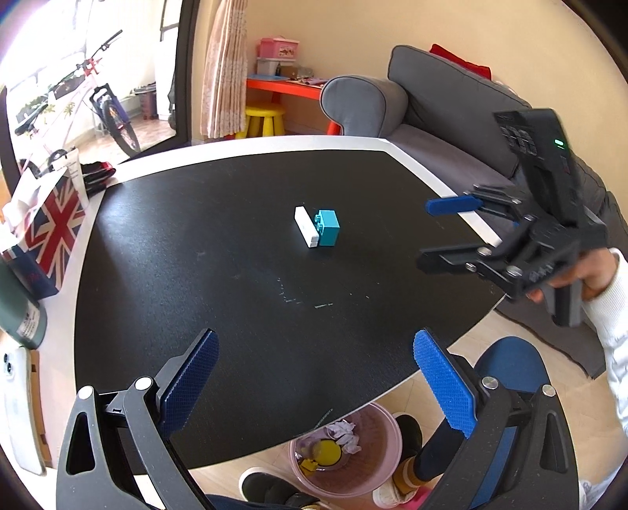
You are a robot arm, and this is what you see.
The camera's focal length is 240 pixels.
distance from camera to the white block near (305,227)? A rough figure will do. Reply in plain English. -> The white block near (305,227) appears at a camera distance of 11 inches.
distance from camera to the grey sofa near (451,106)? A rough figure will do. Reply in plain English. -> The grey sofa near (451,106) appears at a camera distance of 32 inches.
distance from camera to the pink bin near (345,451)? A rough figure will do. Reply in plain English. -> The pink bin near (345,451) appears at a camera distance of 18 inches.
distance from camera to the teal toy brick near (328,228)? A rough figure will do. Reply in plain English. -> The teal toy brick near (328,228) appears at a camera distance of 11 inches.
